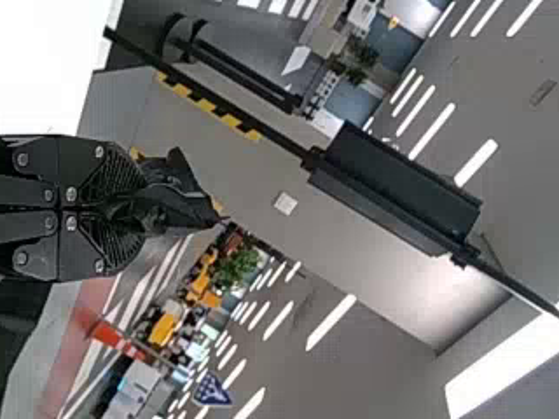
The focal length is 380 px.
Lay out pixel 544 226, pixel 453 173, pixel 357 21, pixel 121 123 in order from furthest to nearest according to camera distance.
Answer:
pixel 357 21, pixel 453 173, pixel 544 226, pixel 121 123

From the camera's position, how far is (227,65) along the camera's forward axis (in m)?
2.412

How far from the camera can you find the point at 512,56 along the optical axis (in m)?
4.652

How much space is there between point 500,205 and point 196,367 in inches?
250.25

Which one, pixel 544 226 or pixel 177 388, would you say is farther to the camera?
pixel 177 388

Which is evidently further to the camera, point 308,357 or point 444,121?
point 444,121

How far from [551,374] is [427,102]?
591.4 cm

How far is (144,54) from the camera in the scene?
163.4 cm

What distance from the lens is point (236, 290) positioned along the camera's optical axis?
8155 mm

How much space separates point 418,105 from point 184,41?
5.805 metres

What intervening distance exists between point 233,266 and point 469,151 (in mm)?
5272

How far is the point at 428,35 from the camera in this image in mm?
8362

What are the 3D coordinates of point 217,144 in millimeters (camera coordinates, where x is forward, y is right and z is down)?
(2385, -395, -416)

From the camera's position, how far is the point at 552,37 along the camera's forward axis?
3.968 m

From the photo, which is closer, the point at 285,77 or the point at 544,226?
the point at 544,226

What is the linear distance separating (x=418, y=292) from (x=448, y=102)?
437.5 centimetres

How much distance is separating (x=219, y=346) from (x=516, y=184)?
6652 mm

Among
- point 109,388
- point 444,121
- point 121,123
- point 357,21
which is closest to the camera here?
point 121,123

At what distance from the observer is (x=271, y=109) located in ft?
8.091

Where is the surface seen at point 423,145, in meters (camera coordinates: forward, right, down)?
(5.656, 2.122, -0.944)

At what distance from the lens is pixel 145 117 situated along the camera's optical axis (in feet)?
7.948

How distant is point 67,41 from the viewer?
471 mm

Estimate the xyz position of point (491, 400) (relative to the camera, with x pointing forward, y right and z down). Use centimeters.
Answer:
(202.0, 111.3, 100.8)
